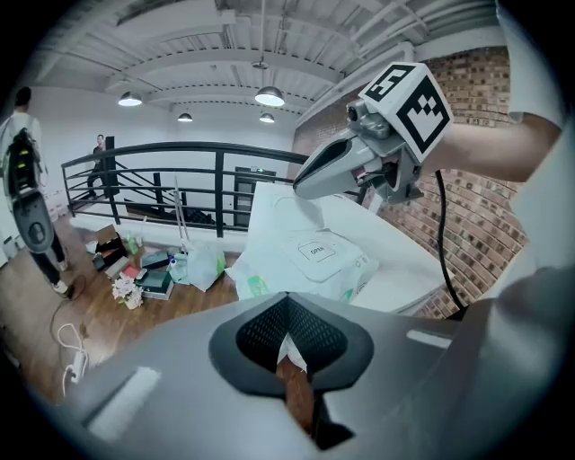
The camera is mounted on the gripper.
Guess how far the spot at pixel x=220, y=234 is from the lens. Approx. 1.30m.
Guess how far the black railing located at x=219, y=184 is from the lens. Approx. 1.05m.
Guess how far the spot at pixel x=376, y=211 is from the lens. Approx. 1.21m.
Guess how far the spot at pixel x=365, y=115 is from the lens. Approx. 0.11m.
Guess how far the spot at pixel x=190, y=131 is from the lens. Approx. 4.11m.
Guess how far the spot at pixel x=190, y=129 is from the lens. Approx. 4.09m.
